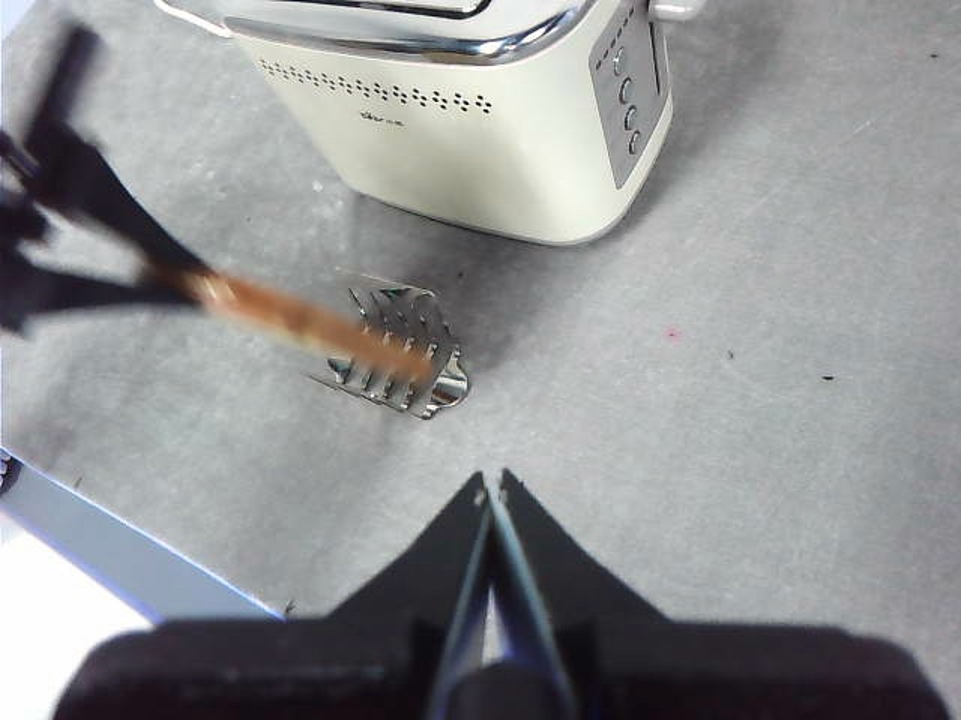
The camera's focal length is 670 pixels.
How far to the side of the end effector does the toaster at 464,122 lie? My estimate is 0.016 m left.
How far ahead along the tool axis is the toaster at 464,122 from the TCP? Still 0.289 m.
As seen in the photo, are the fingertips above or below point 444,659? The fingertips appear above point 444,659 in the photo.
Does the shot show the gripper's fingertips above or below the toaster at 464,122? The gripper's fingertips appear below the toaster at 464,122 in the shot.
